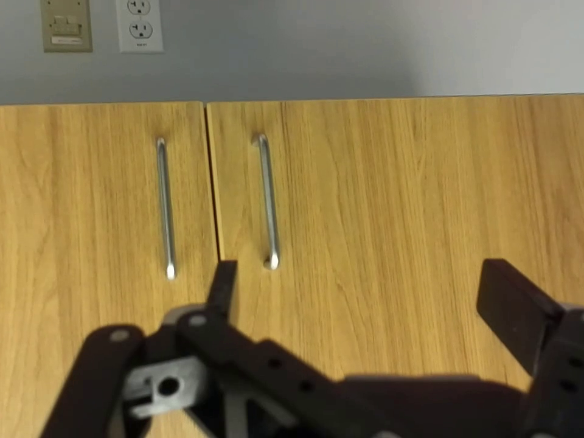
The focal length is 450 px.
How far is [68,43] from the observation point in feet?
2.215

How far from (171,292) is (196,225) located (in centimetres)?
5.5

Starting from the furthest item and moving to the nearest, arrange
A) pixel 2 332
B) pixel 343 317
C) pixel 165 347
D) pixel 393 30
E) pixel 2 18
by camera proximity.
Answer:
pixel 393 30
pixel 2 18
pixel 343 317
pixel 2 332
pixel 165 347

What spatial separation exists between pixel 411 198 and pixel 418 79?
494 mm

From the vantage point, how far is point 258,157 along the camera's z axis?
367mm

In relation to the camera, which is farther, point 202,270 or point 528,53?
point 528,53

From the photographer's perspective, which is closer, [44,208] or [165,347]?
[165,347]

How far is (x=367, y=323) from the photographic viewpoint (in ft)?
1.256

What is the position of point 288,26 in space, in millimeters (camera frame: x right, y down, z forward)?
(-7, -330, 766)

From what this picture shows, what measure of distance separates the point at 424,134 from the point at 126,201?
267 mm

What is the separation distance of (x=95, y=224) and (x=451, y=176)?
309 millimetres

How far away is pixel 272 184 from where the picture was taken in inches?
13.29

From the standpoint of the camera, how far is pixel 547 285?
43.8cm

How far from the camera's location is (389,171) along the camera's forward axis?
1.314 ft

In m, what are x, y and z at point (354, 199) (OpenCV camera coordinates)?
(0.053, -0.017, 0.389)

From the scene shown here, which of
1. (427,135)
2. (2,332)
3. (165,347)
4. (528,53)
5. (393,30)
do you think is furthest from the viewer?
(528,53)

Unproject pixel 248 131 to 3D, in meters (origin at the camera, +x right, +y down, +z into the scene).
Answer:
(-0.036, -0.072, 0.367)

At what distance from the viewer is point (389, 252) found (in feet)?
1.292

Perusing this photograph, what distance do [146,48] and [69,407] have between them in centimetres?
72.2

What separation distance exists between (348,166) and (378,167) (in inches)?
1.09

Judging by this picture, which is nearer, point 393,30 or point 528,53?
point 393,30

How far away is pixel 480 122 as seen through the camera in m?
0.432

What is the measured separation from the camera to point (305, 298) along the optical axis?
36.9cm
